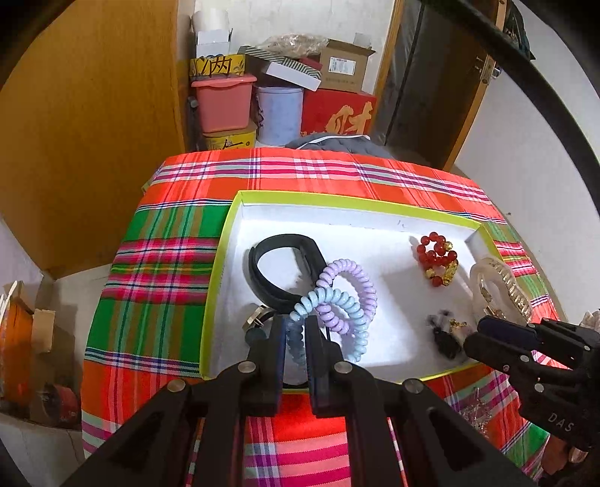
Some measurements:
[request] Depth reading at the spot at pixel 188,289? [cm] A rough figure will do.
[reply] Estimated at 16 centimetres.
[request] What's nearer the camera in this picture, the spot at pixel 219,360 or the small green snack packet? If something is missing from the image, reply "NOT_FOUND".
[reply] NOT_FOUND
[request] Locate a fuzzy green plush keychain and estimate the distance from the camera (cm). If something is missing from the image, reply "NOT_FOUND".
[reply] NOT_FOUND
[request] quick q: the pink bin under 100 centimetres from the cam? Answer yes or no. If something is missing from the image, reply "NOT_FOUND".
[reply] yes
